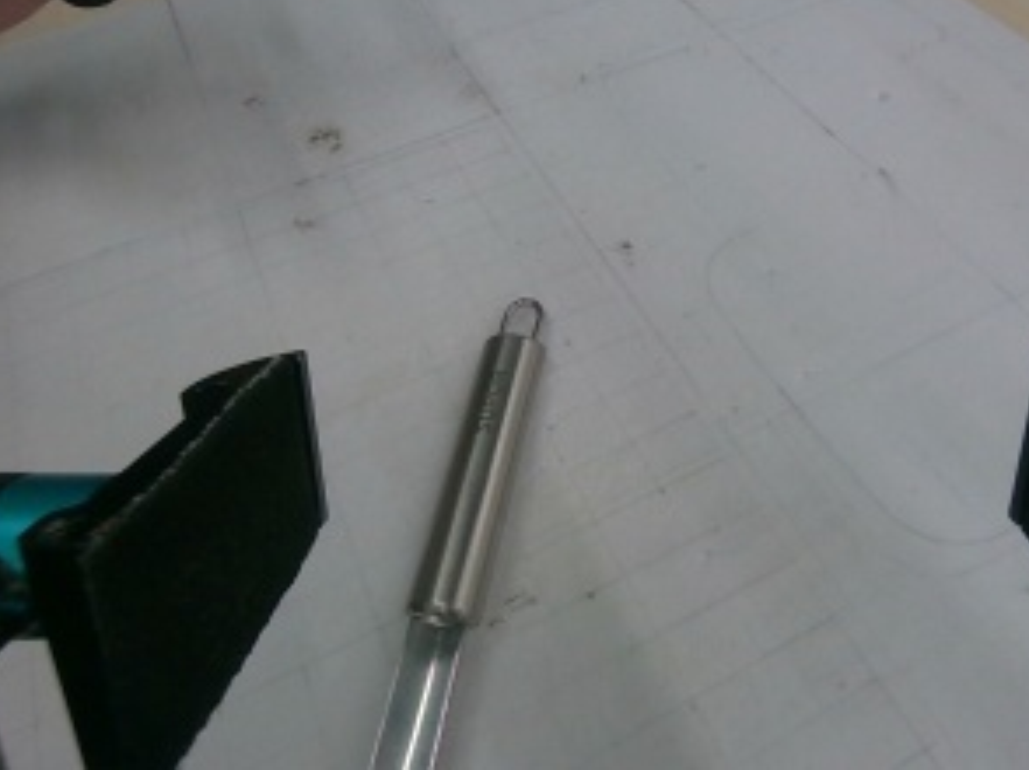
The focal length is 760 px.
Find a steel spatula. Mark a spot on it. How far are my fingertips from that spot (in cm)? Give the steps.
Where the fingertips would meet: at (644, 393), depth ≈ 11.2 cm
Steel spatula: at (477, 495), depth ≈ 23.3 cm
Forward = object depth − fingertip depth = 23.3 − 11.2 = 12.1 cm
Right of the fingertips ≈ -4.1 cm
Down from the fingertips ≈ 3.8 cm
Straight-line distance = √(forward² + right² + down²) = √(12.1² + (-4.1)² + 3.8²) = 13.3 cm
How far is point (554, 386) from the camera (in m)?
0.27
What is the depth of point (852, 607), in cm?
22.1
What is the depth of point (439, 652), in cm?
21.0
